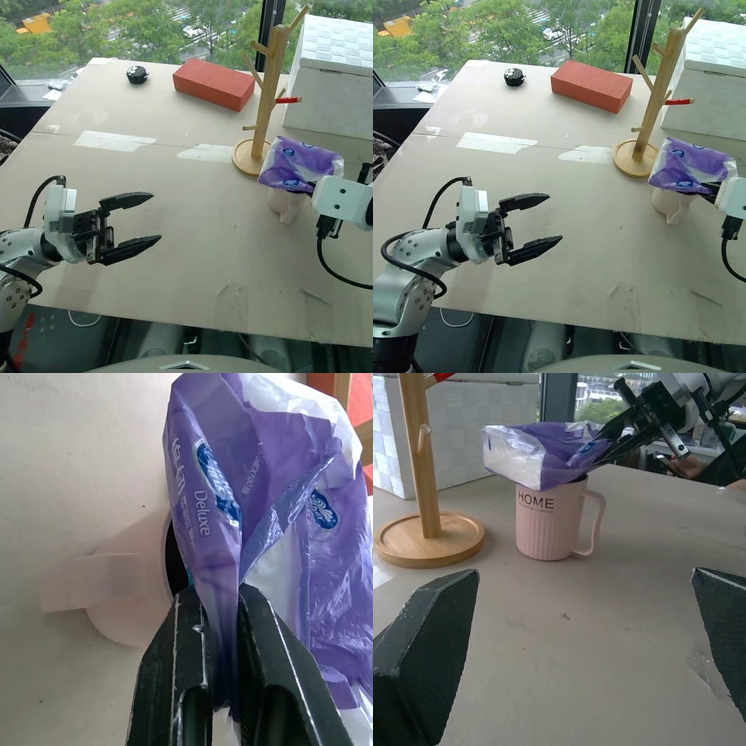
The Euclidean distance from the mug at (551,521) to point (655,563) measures 14 cm.
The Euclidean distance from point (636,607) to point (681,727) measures 12 cm.
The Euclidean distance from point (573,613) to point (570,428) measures 20 cm.
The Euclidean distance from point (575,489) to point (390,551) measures 20 cm.
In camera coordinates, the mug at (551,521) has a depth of 32 cm.
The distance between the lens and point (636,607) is 29 cm.
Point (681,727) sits 19 cm from the camera.
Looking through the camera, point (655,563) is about 36 cm away.
